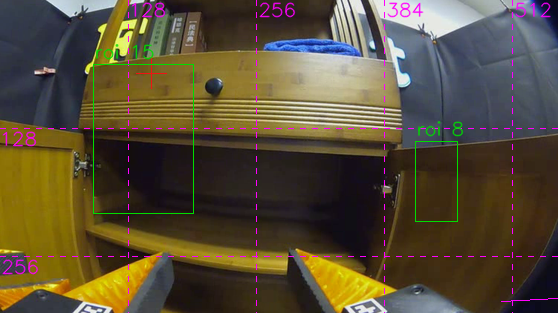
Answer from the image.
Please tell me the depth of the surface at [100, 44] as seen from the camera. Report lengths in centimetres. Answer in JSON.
{"answer_cm": 33.2}
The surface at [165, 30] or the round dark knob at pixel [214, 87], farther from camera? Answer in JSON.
{"answer": "surface at [165, 30]"}
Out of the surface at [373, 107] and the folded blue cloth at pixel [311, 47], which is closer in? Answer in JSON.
{"answer": "surface at [373, 107]"}
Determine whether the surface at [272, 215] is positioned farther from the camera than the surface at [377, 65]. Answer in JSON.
{"answer": true}
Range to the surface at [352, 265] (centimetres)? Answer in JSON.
{"answer_cm": 36.6}
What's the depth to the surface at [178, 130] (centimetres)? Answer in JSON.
{"answer_cm": 31.1}
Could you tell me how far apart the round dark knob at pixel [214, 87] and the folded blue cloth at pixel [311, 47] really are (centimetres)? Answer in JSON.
{"answer_cm": 22.3}
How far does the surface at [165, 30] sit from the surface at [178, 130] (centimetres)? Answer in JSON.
{"answer_cm": 45.3}
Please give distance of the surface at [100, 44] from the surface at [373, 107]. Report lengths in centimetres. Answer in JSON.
{"answer_cm": 52.4}
